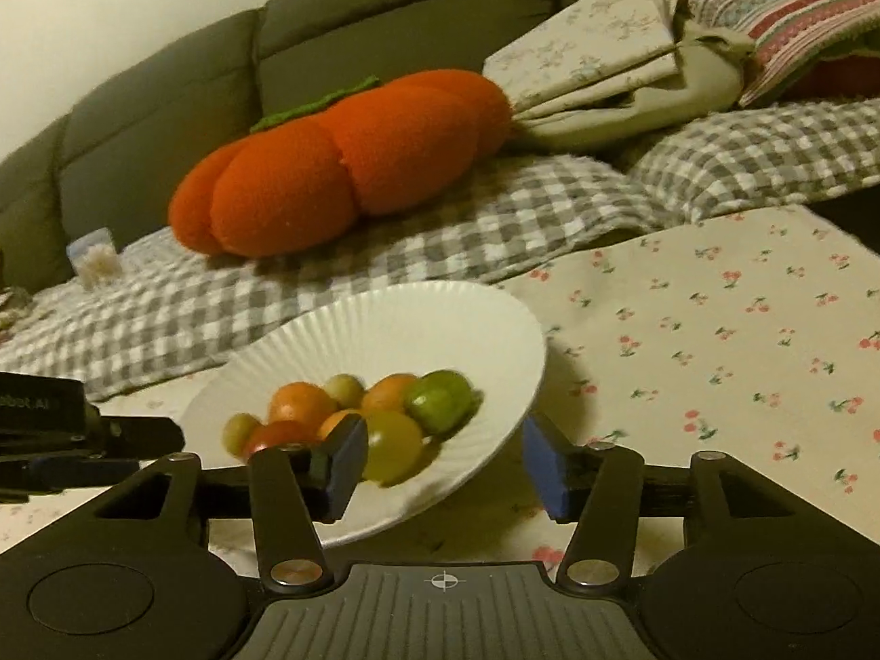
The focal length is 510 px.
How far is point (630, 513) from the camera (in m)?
0.071
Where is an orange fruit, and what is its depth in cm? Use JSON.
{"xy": [386, 395], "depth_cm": 24.1}
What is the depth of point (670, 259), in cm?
31.4
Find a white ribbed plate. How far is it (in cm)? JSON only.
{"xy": [420, 327], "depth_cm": 31.0}
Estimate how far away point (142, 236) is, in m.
0.901
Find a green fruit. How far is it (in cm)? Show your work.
Location: (439, 401)
Edge pixels: (422, 377), (459, 424)
Size in the image = √((459 - 422)² + (424 - 377)²) = 60 px
Physical size ≈ 2.7 cm
Depth = focal length × physical size / size in the image = 510 × 2.7 / 60 = 22.9 cm
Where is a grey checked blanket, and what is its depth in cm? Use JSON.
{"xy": [183, 309], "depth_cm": 41.5}
